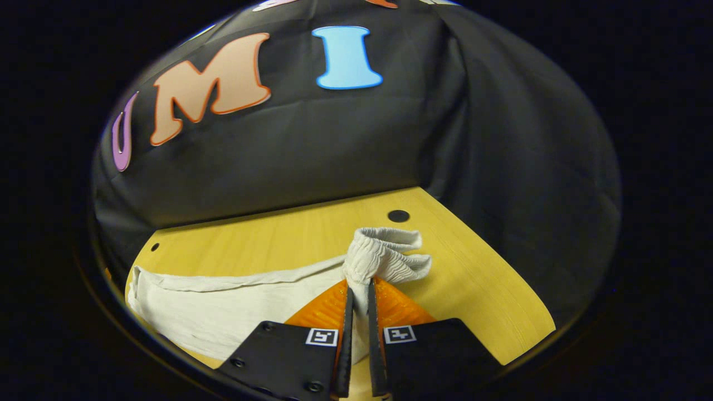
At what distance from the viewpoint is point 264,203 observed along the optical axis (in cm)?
51.4

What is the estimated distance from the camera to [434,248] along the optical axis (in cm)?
37.8

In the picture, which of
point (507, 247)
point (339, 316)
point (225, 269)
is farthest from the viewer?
point (507, 247)

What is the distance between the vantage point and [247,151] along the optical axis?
38.8 centimetres

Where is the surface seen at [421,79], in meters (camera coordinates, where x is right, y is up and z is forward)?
(0.215, 0.474, 0.426)

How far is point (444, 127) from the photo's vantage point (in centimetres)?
57.1

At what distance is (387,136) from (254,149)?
38.3 cm

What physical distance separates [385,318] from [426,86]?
687 millimetres

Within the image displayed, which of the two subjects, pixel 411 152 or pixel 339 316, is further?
pixel 411 152

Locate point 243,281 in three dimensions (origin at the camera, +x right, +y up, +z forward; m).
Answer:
(-0.237, -0.180, 0.282)

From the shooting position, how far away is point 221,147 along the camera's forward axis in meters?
0.35

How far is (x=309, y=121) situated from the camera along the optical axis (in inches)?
15.50

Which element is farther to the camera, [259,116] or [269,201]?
[269,201]

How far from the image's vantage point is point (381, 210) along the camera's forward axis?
21.71 inches

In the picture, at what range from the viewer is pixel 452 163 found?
653 millimetres

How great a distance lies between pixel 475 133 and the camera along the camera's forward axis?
0.55m

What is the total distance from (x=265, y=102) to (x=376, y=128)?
0.32m

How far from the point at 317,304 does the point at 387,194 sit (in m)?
0.58

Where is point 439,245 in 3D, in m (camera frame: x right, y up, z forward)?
(0.197, -0.110, 0.385)

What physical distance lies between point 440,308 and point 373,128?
51.3 centimetres

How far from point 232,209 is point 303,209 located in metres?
0.26

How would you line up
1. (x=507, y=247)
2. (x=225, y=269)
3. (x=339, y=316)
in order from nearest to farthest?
(x=339, y=316) < (x=225, y=269) < (x=507, y=247)
